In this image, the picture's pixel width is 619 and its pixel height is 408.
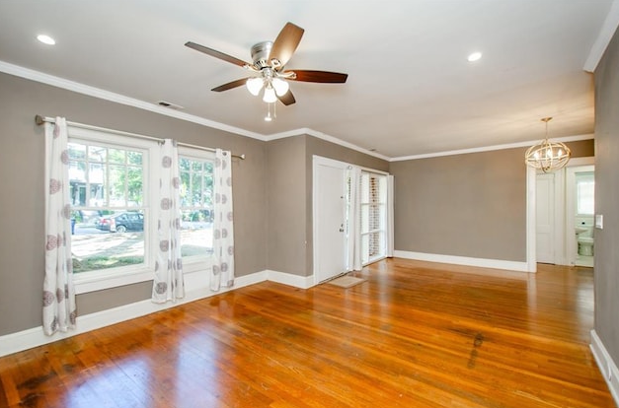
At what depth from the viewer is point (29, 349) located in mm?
2652

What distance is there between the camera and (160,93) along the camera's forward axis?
3193 millimetres

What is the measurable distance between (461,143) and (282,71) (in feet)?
15.9

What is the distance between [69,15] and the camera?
6.28 feet

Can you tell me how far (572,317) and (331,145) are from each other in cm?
417

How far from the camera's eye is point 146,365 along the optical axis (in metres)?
2.41

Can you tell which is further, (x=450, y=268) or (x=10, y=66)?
(x=450, y=268)

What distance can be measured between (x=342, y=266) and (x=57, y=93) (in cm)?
479

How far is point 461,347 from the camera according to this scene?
270 cm

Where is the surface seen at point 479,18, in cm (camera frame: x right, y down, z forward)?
(117, -128, 193)

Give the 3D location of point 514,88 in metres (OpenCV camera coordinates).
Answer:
(2.26, -1.28, 3.07)

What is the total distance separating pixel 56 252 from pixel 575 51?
510cm

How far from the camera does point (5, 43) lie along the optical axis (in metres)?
2.24

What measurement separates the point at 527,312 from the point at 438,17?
3655 millimetres

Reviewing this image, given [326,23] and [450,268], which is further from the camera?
[450,268]

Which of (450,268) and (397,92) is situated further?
(450,268)

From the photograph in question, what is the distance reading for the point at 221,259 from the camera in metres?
4.30

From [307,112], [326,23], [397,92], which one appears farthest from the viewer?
[307,112]

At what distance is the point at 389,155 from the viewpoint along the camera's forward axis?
23.1ft

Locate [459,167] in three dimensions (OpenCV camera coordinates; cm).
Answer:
(348, -86, 646)

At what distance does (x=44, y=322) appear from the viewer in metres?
2.70

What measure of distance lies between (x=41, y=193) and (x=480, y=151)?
7.37m

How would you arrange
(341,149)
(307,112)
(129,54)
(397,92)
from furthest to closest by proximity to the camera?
(341,149), (307,112), (397,92), (129,54)
